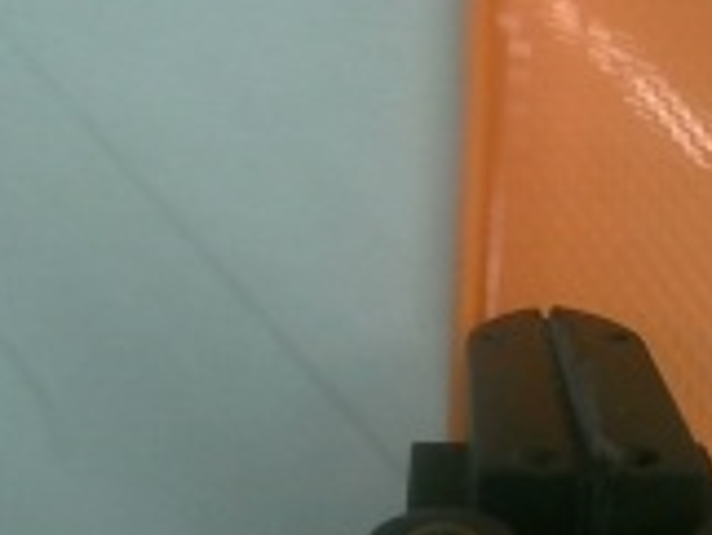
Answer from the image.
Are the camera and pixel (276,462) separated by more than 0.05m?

yes

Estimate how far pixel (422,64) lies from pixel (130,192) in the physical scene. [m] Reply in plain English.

The distance is about 0.043m.

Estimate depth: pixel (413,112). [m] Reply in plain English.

Estimated at 0.127m.

